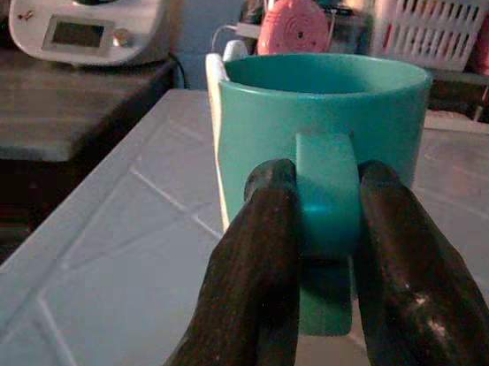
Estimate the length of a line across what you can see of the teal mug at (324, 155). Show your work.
Real size: about 7.3 cm
Edge pixels: (215, 143), (414, 166)
Size in the image = sqrt((414 - 215)^2 + (166 - 143)^2) = 200 px
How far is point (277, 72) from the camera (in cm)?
18.6
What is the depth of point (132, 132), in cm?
42.5
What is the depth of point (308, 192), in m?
0.078
